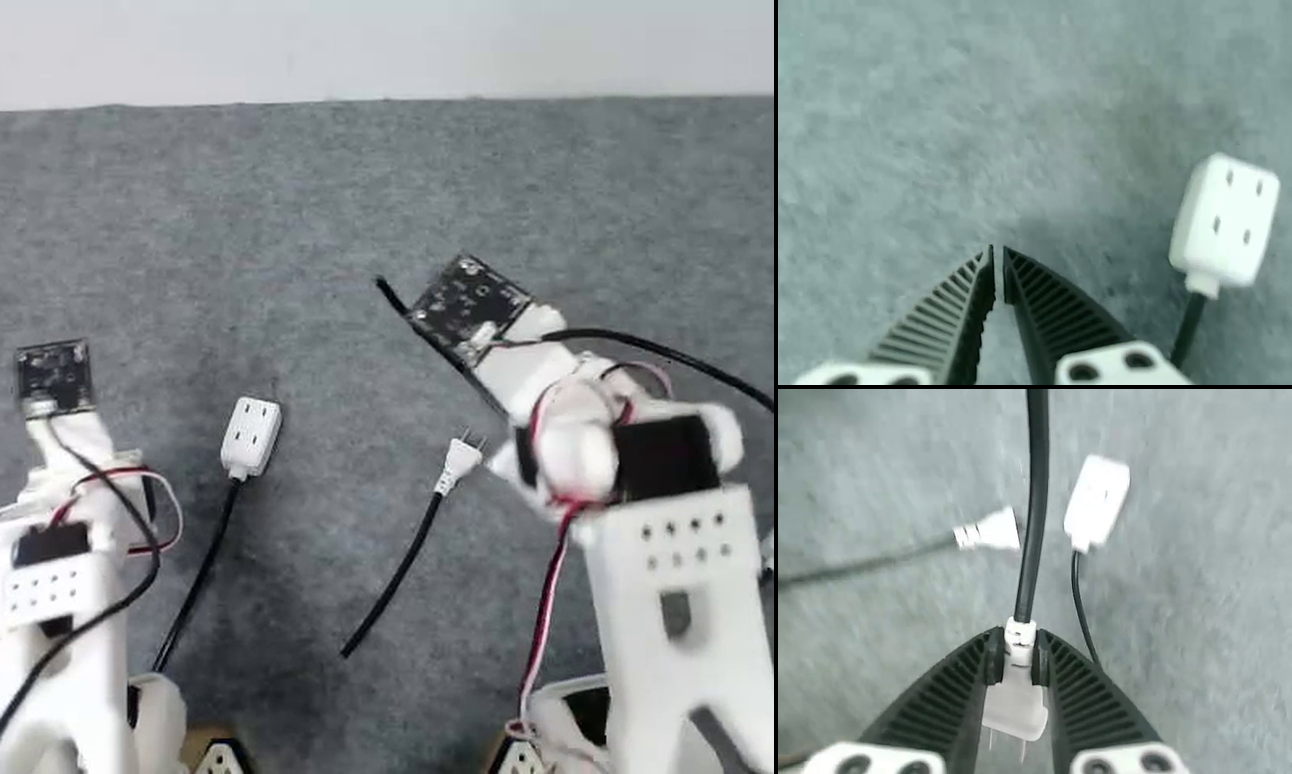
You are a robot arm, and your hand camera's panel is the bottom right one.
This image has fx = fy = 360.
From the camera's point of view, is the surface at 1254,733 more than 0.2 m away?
Yes.
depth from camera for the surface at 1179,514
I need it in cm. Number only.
27.6
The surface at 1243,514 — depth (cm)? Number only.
29.2
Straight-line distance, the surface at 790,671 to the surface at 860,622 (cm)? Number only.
4.8
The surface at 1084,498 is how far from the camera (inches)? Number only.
9.6
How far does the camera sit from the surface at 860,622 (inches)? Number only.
8.8
